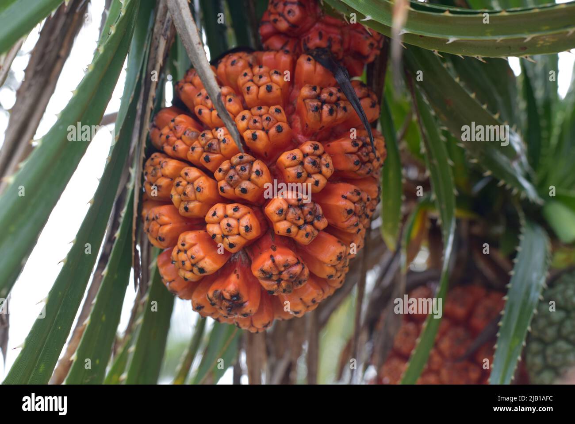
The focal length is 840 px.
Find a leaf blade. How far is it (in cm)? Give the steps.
Position in the image: (520, 301)
Opposite edges: (500, 383), (538, 226)
Size in the image = sqrt((538 - 500)^2 + (383 - 226)^2) = 162 px
Real size: about 15.2 cm
Depth = focal length * real size / size in the image = 840 * 15.2 / 162 = 78.8 cm
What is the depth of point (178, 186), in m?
0.653
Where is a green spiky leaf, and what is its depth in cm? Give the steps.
Position in the image: (447, 228)
Opposite edges: (413, 383), (422, 97)
Size in the image = sqrt((422 - 413)^2 + (383 - 97)^2) = 286 px
Real size: about 26.8 cm
Depth = focal length * real size / size in the image = 840 * 26.8 / 286 = 78.7 cm
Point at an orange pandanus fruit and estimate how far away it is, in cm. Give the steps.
Position in the image: (448, 338)
Opposite edges: (383, 383), (502, 299)
Size in the image = sqrt((502 - 383)^2 + (383 - 299)^2) = 146 px
Real size: about 15.7 cm
Depth = focal length * real size / size in the image = 840 * 15.7 / 146 = 90.3 cm
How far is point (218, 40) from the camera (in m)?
0.775
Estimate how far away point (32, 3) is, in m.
0.596
